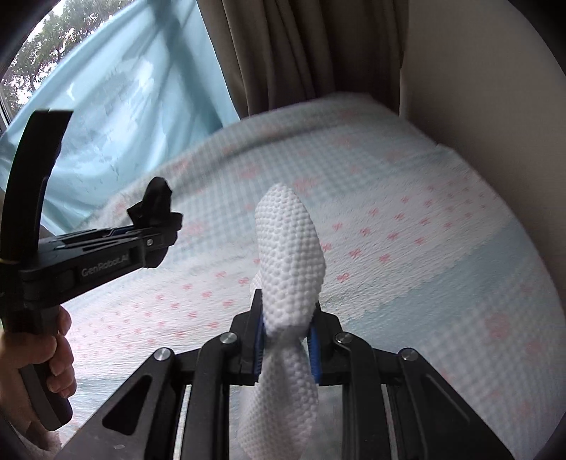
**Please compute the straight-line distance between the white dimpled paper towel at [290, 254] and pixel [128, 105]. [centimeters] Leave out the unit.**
83.2

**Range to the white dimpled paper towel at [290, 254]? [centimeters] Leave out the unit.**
9.8

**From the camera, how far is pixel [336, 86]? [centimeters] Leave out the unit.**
55.7

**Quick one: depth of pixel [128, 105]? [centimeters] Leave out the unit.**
49.9

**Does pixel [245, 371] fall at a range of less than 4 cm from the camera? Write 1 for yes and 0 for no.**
0

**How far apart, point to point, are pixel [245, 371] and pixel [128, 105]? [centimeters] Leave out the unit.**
86.1

